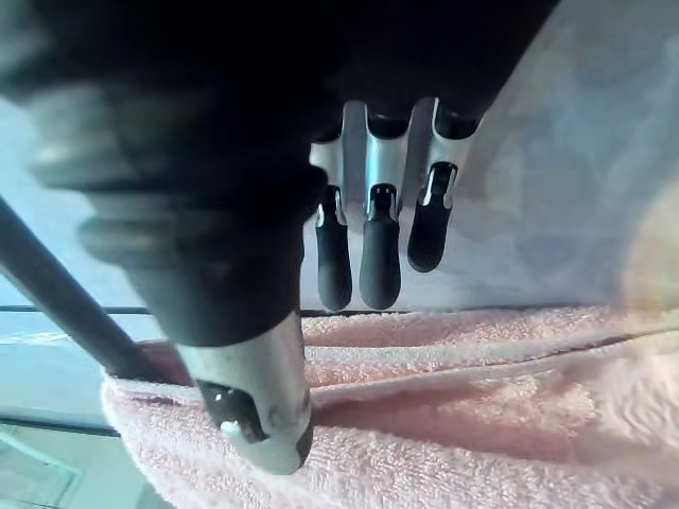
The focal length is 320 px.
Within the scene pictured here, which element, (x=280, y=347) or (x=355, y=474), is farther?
(x=355, y=474)

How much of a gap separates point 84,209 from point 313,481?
0.15 metres

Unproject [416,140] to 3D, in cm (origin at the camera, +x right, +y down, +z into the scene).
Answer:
(3.0, -4.4, 11.2)

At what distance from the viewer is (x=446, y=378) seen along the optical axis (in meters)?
0.15

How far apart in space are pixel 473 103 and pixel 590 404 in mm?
147

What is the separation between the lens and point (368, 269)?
130mm

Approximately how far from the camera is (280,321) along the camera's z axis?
0.204 feet

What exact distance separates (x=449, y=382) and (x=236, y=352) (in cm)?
12.6

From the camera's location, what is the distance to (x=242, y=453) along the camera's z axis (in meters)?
0.08

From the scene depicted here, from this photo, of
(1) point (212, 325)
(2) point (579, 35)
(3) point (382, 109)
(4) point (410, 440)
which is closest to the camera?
(1) point (212, 325)

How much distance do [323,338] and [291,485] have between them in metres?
0.07

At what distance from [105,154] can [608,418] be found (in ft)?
0.65

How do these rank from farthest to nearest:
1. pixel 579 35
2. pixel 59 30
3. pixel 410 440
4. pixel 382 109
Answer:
pixel 410 440
pixel 382 109
pixel 579 35
pixel 59 30

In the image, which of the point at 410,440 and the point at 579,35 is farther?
the point at 410,440

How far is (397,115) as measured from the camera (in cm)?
9.7

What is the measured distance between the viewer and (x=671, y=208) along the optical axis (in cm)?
10.6

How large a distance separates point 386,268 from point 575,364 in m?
0.10

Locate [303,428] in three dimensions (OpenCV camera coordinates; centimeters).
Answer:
(-0.7, 4.1, 8.1)

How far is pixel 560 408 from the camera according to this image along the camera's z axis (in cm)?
14.3

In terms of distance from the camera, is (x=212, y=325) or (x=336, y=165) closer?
(x=212, y=325)

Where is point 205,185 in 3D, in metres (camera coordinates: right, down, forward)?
(-0.017, -0.011, 0.045)

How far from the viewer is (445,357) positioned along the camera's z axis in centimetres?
15.5

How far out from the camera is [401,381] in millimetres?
154
